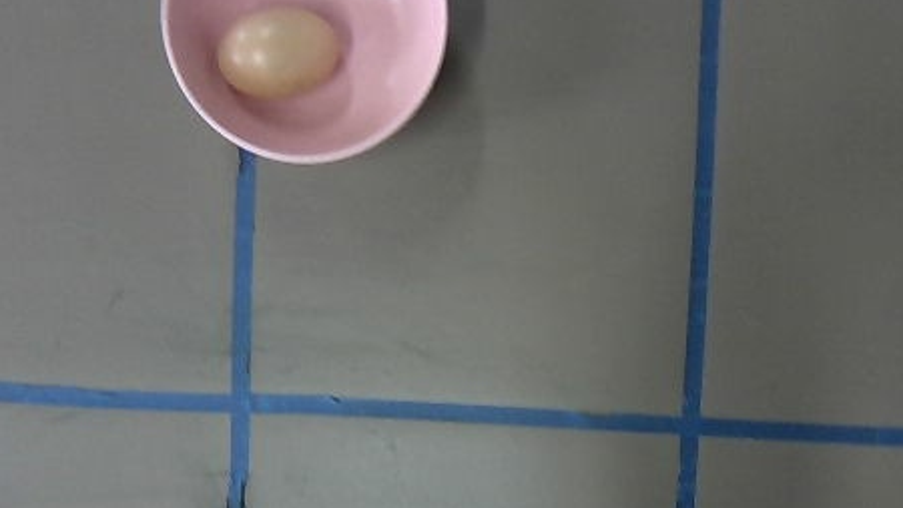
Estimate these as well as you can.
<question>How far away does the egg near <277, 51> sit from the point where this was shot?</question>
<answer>46.1 cm</answer>
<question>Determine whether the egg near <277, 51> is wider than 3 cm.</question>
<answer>yes</answer>
